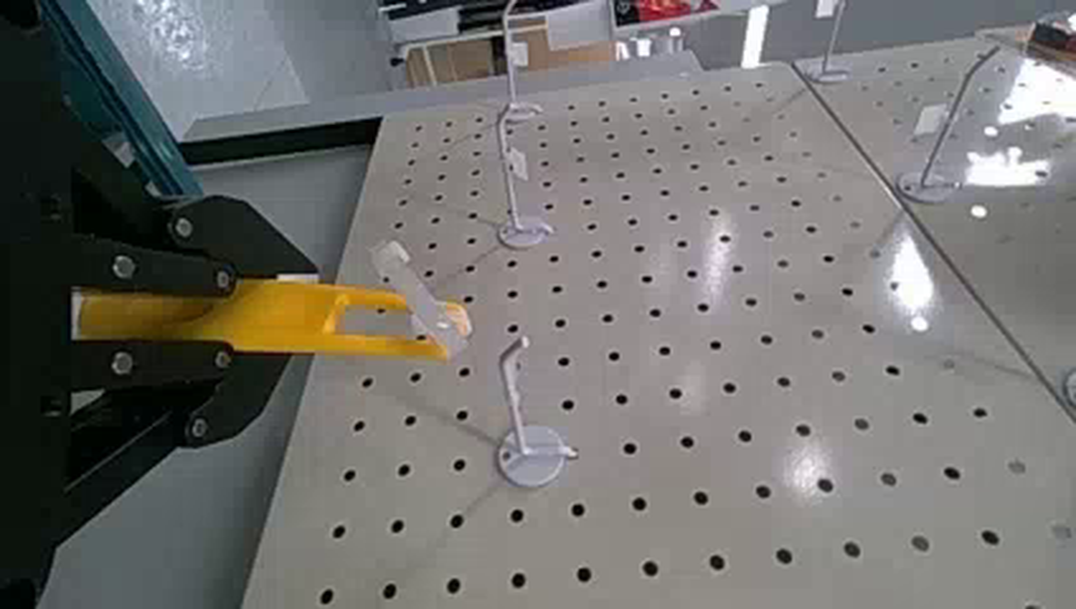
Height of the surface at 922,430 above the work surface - 0.0 inches
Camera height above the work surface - 10.1 inches
